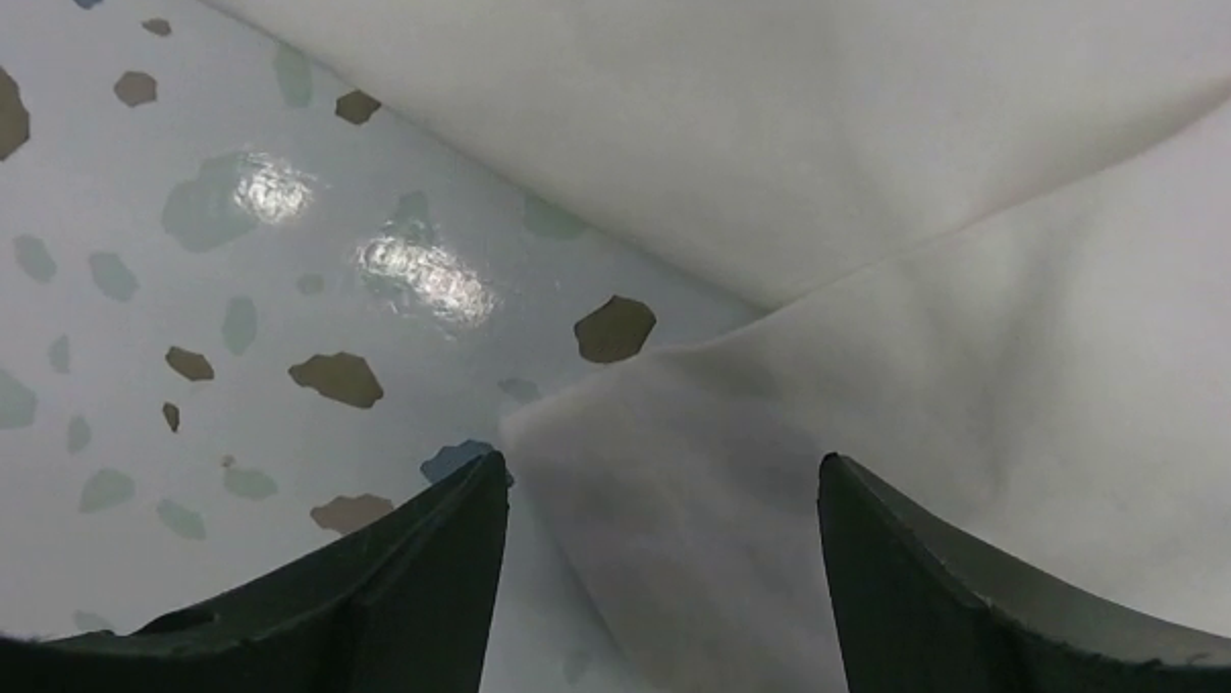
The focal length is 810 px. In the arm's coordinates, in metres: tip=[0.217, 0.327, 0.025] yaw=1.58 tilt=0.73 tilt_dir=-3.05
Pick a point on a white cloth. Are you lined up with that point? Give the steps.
White cloth: at (918, 113)
Spot straight below the gripper: (666, 461)
Offset right in the image ≈ 0.047 m
Offset up in the image ≈ 0.066 m
Image right, in the arm's axes = (cos(yaw), sin(yaw)) = (cos(1.58), sin(1.58)) = (-0.009, 1.000)
Image up, in the arm's axes = (-sin(yaw), cos(yaw)) = (-1.000, -0.009)
Move = offset right × image right + offset up × image up = 0.047 × (-0.009, 1.000) + 0.066 × (-1.000, -0.009) = (-0.066, 0.046) m
New position = tip + move = (0.217, 0.327) + (-0.066, 0.046) = (0.151, 0.373) m
Length of the move = √((-0.066)² + 0.046²) = 0.080 m
Lined up (within 0.02 m)? 0.080 ≥ 0.02, so no
